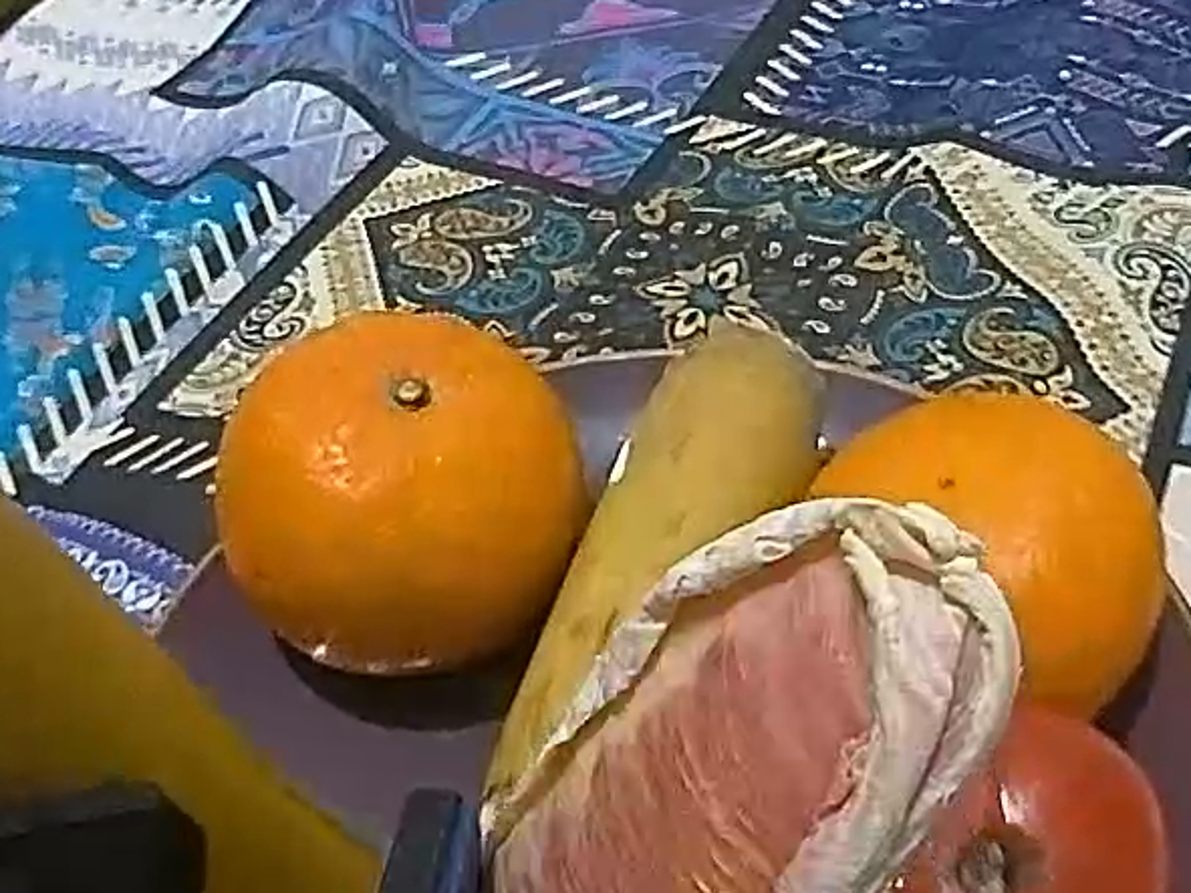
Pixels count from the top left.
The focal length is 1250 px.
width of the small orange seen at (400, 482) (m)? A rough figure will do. 0.07 m
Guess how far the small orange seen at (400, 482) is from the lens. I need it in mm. 201 mm
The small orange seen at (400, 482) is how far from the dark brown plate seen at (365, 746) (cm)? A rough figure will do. 5 cm
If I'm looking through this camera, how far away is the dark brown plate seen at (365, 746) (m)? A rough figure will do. 0.22 m
